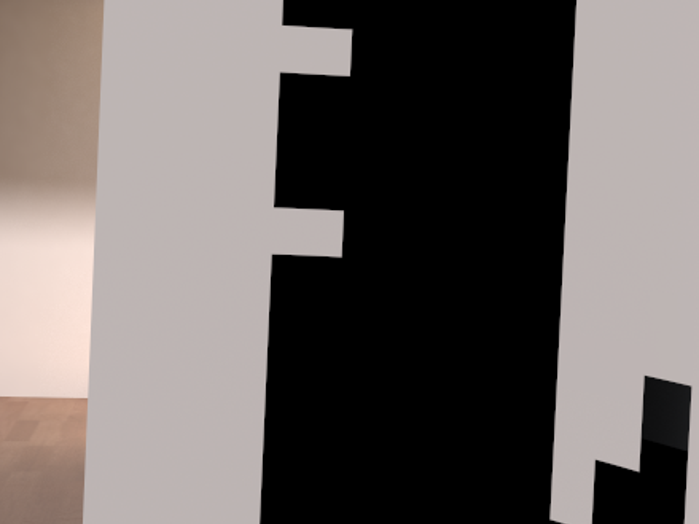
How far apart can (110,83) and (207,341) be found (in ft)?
1.75

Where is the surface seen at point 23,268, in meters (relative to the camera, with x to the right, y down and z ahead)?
(-2.05, 0.04, 9.04)

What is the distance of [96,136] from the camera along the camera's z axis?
9.03 metres

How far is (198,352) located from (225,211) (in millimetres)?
283

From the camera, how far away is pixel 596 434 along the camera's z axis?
2.91m

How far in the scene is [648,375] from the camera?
2.91m

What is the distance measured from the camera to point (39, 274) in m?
9.05

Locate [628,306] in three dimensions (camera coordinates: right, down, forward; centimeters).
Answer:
(58, 9, 289)

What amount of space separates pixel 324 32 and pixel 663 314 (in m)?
0.91

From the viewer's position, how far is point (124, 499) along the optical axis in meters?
2.80

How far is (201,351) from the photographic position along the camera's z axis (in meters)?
2.80

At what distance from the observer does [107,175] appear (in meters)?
2.75

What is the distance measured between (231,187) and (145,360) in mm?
377

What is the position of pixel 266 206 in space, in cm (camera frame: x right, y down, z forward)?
(-16, -11, 279)

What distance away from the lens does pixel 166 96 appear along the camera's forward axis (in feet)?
9.04

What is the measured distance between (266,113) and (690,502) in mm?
1192

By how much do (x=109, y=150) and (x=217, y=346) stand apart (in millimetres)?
435

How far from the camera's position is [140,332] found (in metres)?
2.78
